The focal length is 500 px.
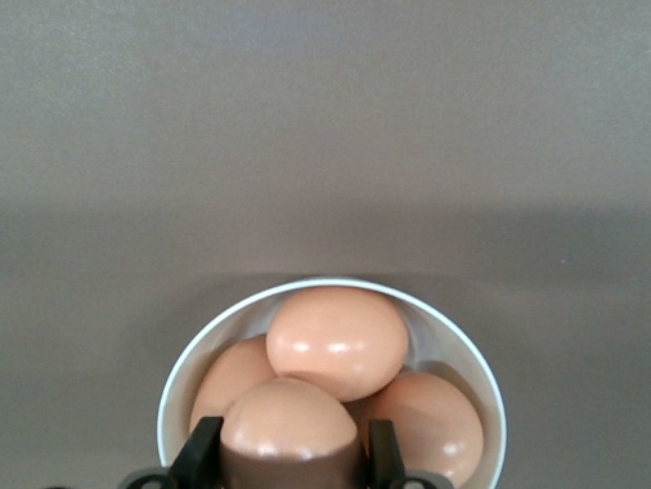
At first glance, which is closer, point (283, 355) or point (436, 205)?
point (283, 355)

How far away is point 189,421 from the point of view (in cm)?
18.1

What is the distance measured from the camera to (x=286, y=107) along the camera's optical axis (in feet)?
0.620

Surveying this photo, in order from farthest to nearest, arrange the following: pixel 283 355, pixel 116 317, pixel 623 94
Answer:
pixel 116 317 → pixel 623 94 → pixel 283 355

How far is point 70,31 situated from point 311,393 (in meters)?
0.156

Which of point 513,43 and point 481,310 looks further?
point 481,310

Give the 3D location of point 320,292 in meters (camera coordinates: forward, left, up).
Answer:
(0.170, 0.002, -0.017)

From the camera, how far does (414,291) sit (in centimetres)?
20.3

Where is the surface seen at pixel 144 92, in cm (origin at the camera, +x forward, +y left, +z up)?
(18.9, 6.8, 5.7)

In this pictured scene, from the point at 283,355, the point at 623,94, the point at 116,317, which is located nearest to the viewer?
the point at 283,355

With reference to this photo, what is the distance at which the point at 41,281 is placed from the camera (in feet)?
0.673

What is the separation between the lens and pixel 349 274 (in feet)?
0.662

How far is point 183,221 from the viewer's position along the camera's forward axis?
19.9 cm

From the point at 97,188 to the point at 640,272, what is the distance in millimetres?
220

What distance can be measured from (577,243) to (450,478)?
4.09 inches

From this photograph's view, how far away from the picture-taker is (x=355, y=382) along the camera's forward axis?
0.164 metres

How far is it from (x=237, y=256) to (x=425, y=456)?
10.3cm

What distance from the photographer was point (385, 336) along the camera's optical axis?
0.166 m

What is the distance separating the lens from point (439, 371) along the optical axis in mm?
197

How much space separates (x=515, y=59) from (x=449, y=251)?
75 mm

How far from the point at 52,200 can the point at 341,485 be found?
155 millimetres

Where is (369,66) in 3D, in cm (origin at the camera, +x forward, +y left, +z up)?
(18.5, -1.6, 6.5)
